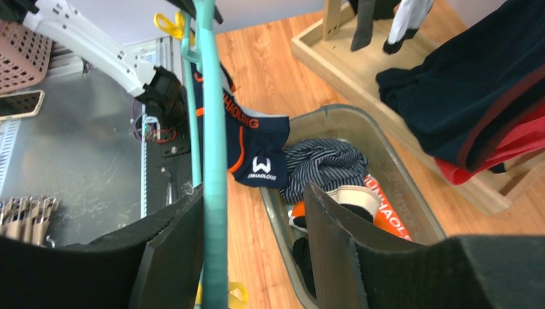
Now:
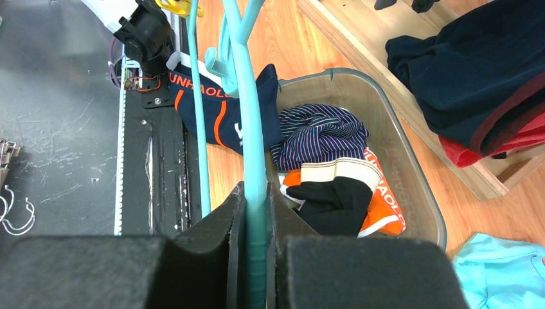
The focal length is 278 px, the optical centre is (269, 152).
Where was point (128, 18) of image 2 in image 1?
[149, 83]
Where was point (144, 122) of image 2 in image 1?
[163, 170]
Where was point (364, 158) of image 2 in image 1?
[364, 184]
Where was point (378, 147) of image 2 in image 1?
[378, 173]
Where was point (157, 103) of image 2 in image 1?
[173, 151]
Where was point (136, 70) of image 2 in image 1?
[154, 124]
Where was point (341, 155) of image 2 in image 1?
[342, 183]
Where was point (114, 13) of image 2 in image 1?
[134, 80]
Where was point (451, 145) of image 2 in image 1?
[445, 165]
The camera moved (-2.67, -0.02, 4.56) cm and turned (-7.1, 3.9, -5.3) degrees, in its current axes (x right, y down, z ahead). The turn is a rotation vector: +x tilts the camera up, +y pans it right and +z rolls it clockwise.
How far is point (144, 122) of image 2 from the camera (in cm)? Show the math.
Match in image 1: (163, 170)
Lens distortion: small
Without the rotation = (163, 170) rotated by (7.1, -3.9, 5.3) degrees = (141, 124)
Shift in x = 141 - 144 = -3 px, too small to triangulate
Depth ≈ 55.3 cm
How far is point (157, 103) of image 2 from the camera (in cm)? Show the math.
Match in image 1: (173, 151)
Lens distortion: small
Without the rotation = (173, 151) rotated by (7.1, -3.9, 5.3) degrees = (152, 106)
Shift in x = 152 - 157 = -5 px, too small to triangulate
Depth ≈ 56.4 cm
